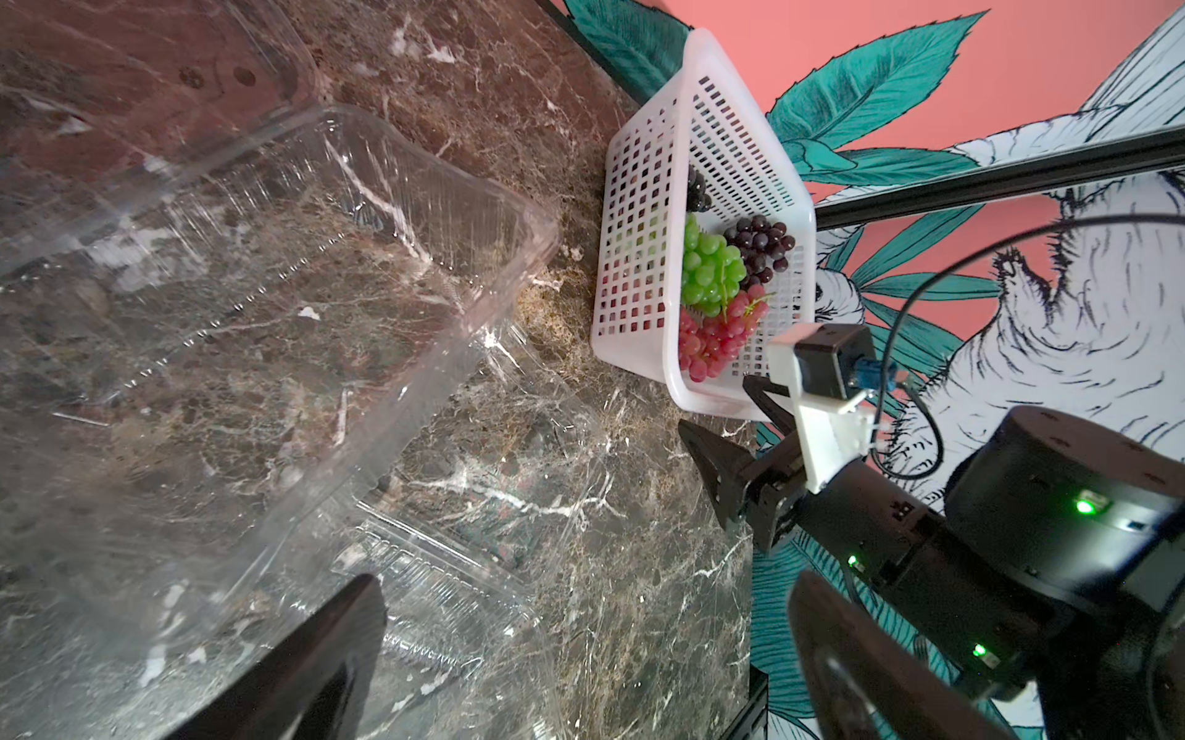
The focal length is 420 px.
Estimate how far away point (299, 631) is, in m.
0.076
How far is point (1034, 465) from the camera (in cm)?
16.6
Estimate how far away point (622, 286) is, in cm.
33.1
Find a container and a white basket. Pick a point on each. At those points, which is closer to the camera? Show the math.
Container: at (236, 330), depth ≈ 18.8 cm
White basket: at (648, 189), depth ≈ 31.7 cm
Compare the depths: 18.8 < 31.7
Answer: container
